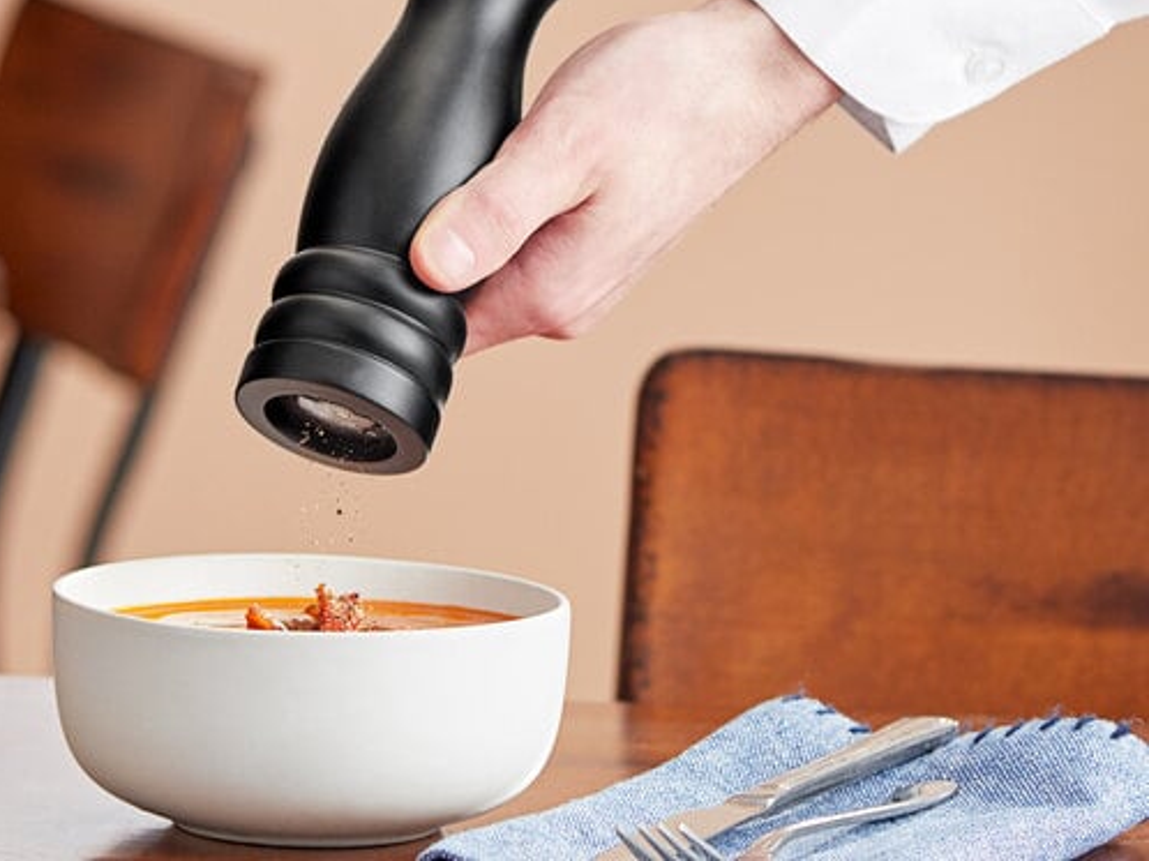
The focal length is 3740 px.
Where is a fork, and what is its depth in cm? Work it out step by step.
Position in the image: (780, 836)
Opposite edges: (631, 855), (956, 790)
Apparent size = √((956 − 631)² + (855 − 790)²) = 331 px
Real size ≈ 8.7 cm
Depth = focal length × real size ÷ apparent size = 3740 × 8.7 ÷ 331 = 98.3 cm
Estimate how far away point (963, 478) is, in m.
1.411
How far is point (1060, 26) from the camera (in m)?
1.221
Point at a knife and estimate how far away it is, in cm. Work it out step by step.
Position in the image: (813, 779)
Opposite edges: (601, 857), (956, 723)
Apparent size = √((956 − 601)² + (857 − 723)²) = 379 px
Real size ≈ 10.8 cm
Depth = focal length × real size ÷ apparent size = 3740 × 10.8 ÷ 379 = 106.6 cm
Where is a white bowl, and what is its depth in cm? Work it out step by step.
Position in the image: (308, 698)
Opposite edges: (58, 689), (561, 707)
Apparent size = √((561 − 58)² + (707 − 689)²) = 503 px
Real size ≈ 13.6 cm
Depth = focal length × real size ÷ apparent size = 3740 × 13.6 ÷ 503 = 101.1 cm
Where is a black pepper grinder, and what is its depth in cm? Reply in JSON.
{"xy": [423, 141], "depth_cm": 104.2}
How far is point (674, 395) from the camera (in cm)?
141.9
